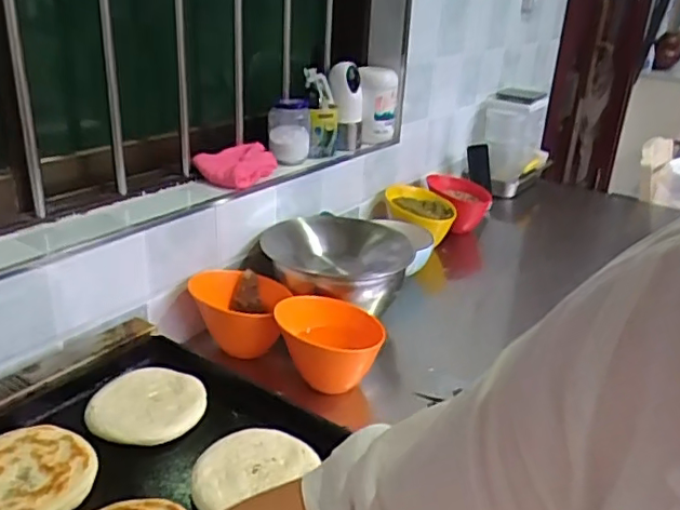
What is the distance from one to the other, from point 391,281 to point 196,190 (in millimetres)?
369

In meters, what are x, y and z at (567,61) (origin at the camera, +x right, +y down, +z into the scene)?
(0.975, -0.834, 2.677)

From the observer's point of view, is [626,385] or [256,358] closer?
[626,385]

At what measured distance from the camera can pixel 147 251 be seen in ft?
3.102

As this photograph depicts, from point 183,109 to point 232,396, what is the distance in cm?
56.2

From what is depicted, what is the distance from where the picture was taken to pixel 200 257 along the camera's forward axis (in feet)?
3.486

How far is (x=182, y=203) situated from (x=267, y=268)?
181 millimetres

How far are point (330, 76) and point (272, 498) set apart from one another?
1.187m

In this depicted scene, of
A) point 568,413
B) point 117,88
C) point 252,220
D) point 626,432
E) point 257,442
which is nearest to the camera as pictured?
point 626,432

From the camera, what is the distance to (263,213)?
1220 mm

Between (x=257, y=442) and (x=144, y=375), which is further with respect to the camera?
(x=144, y=375)

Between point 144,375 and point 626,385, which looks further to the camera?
point 144,375

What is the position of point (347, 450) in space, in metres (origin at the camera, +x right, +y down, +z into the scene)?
(0.005, 0.120, 0.383)

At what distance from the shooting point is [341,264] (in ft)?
3.749

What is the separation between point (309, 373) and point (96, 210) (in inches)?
15.87

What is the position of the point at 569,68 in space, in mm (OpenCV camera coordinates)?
(997, -811, 2711)

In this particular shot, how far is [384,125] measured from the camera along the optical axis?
146.9 cm

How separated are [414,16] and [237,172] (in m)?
0.798

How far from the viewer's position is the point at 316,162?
1.304 m

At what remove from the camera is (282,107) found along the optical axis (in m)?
1.206

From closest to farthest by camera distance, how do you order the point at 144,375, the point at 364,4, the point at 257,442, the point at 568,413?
the point at 568,413 < the point at 257,442 < the point at 144,375 < the point at 364,4

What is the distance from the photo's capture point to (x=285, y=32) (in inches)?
64.25

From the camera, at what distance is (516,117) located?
1.816 meters
